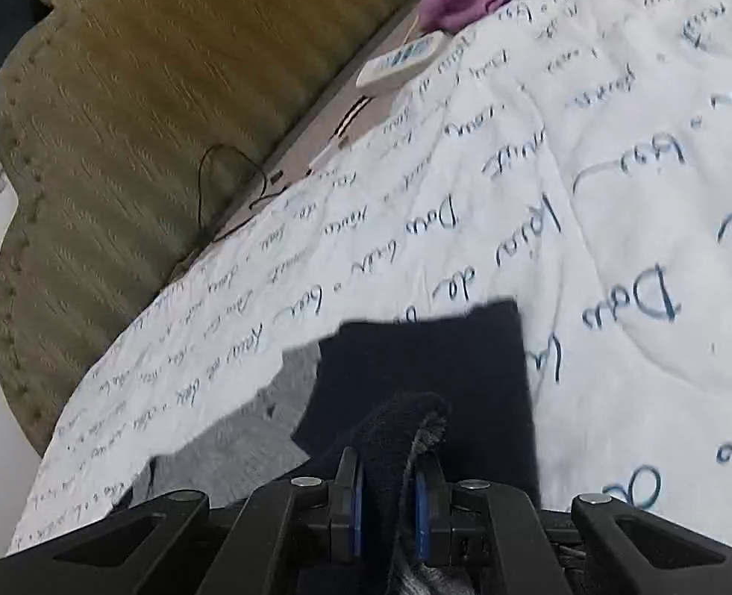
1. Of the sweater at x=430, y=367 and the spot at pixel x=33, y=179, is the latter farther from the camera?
Yes.
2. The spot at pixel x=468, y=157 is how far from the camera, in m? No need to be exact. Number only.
0.30
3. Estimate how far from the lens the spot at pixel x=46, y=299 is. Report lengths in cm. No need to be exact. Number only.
90
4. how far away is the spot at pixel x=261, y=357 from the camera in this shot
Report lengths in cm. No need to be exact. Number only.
35
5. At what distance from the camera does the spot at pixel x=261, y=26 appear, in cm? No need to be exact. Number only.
102
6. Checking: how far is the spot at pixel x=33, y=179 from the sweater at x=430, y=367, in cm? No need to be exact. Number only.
95
